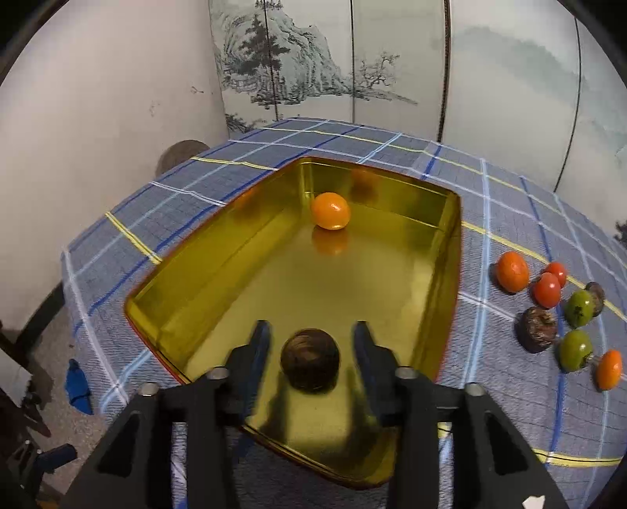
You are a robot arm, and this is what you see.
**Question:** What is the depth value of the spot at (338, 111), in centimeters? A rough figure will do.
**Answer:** 105 cm

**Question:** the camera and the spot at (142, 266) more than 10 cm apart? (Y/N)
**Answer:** Y

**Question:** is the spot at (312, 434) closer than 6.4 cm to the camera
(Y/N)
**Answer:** N

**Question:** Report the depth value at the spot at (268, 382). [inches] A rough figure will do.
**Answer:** 5 in

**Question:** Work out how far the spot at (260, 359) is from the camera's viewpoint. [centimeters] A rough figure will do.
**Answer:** 9 cm

